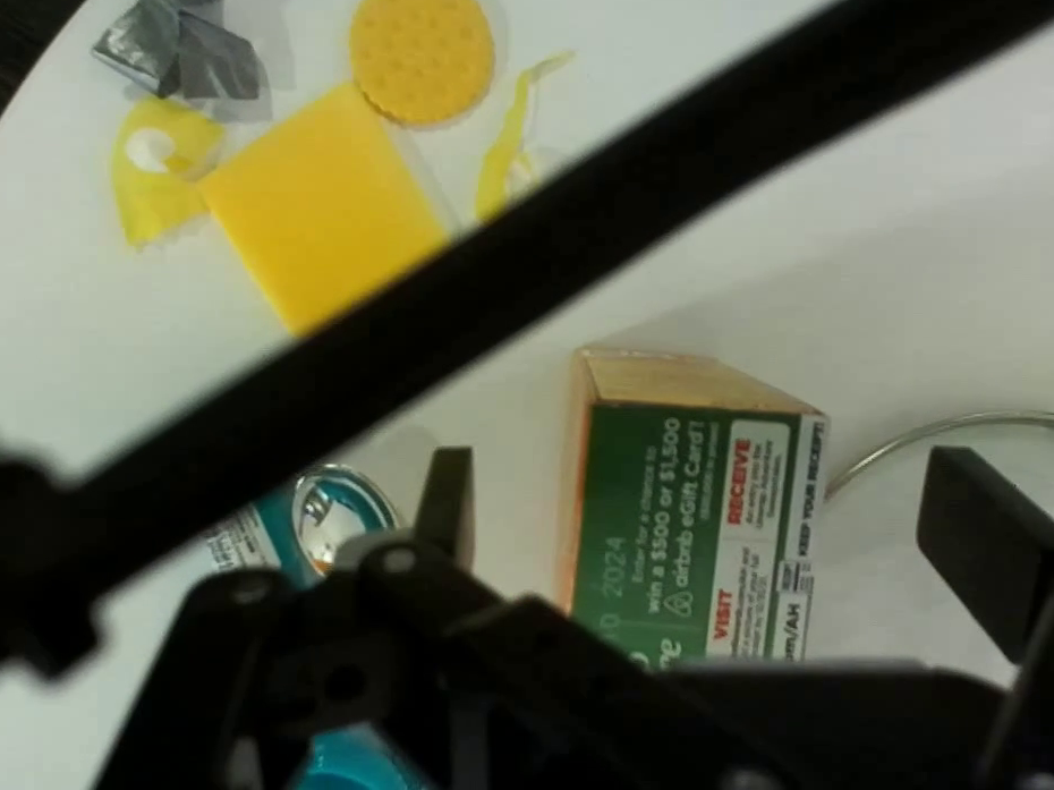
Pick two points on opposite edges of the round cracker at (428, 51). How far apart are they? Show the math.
Real size ≈ 4.9 cm
Edge pixels: (348, 51), (495, 51)
Size in the image = 495 - 348 = 147 px
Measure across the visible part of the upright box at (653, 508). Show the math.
Real size ≈ 5.2 cm
Edge pixels: (563, 500), (812, 524)
Size in the image = √((812 - 563)² + (524 - 500)²) = 250 px
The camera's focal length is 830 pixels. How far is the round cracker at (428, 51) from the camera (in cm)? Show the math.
Distance from the camera = focal length × real size / size in the image = 830 × 4.9 / 147 = 27.7 cm
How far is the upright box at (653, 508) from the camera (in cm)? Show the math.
Distance from the camera = focal length × real size / size in the image = 830 × 5.2 / 250 = 17.3 cm
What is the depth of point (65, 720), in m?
0.315
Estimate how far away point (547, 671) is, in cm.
8.6
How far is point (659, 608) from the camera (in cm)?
17.4
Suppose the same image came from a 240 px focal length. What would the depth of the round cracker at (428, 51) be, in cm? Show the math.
Distance from the camera = focal length × real size / size in the image = 240 × 4.9 / 147 = 8.0 cm
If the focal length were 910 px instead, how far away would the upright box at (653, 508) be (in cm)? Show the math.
Distance from the camera = focal length × real size / size in the image = 910 × 5.2 / 250 = 18.9 cm
